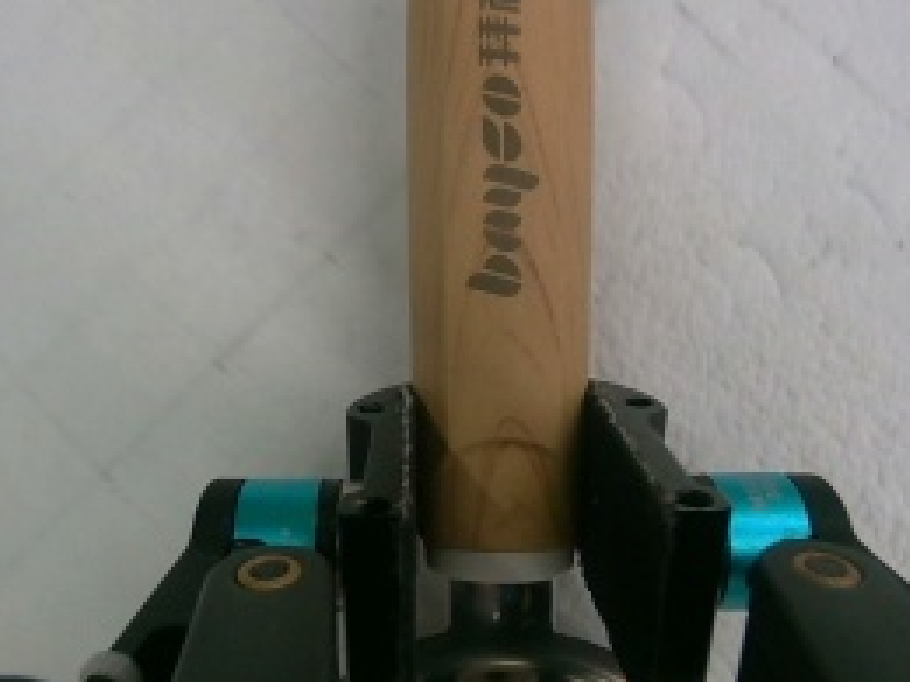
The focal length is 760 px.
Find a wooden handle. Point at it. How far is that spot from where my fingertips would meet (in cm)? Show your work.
Where the fingertips would meet: pixel (479, 463), depth ≈ 11.2 cm
Wooden handle: pixel (498, 50), depth ≈ 8.2 cm
Forward = object depth − fingertip depth = 8.2 − 11.2 = -3.0 cm
Right of the fingertips ≈ 0.0 cm
Down from the fingertips ≈ -4.6 cm
Distance = √(forward² + right² + down²) = √((-3.0)² + 0.0² + (-4.6)²) = 5.5 cm
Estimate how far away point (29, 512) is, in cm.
11.6
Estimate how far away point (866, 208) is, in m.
0.12
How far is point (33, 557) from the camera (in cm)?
11.5
